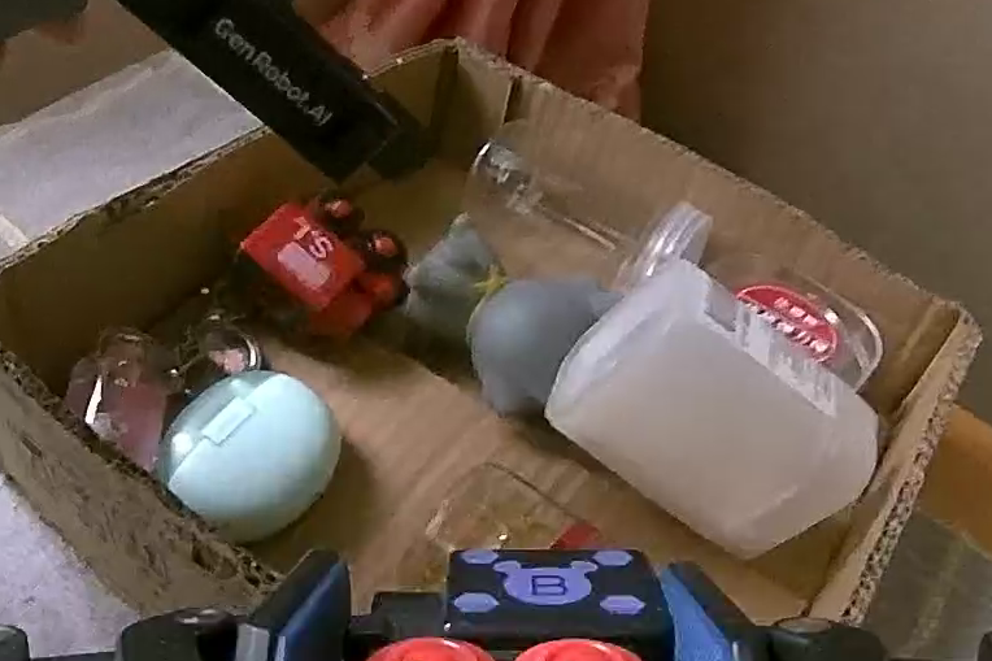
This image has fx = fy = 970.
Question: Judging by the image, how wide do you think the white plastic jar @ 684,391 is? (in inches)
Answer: 2.5 inches

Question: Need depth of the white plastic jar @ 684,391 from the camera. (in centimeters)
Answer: 26.8 centimeters

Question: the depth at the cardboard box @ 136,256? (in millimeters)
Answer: 305 millimeters

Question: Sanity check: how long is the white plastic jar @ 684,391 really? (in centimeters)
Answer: 9.2 centimeters

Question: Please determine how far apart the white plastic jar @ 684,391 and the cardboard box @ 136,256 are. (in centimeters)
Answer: 18.1 centimeters

